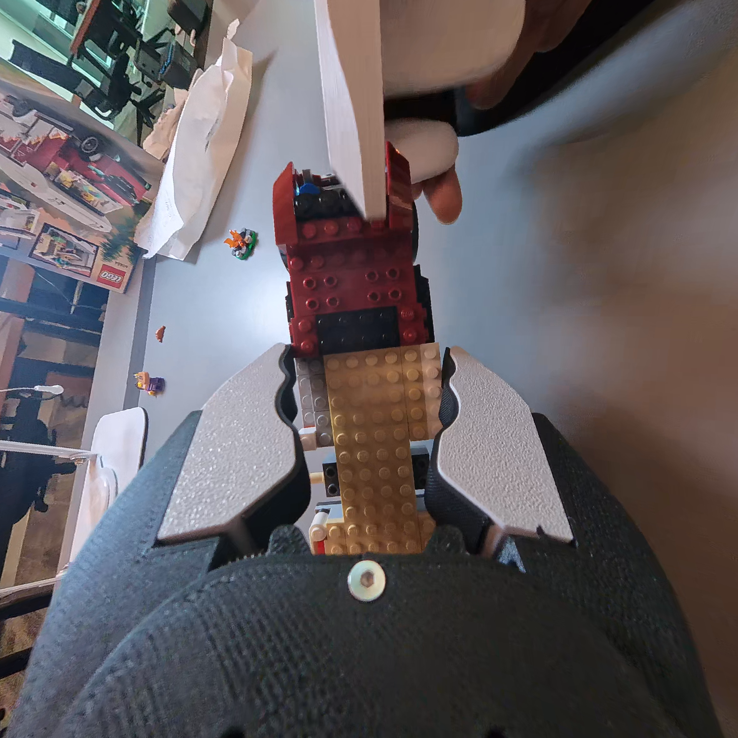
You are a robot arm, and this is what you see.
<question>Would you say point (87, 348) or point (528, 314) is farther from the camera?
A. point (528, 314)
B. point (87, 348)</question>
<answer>B. point (87, 348)</answer>
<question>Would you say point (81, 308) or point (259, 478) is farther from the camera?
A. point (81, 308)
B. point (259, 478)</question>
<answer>A. point (81, 308)</answer>
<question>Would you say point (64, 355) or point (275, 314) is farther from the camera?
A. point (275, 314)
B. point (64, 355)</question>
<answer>B. point (64, 355)</answer>
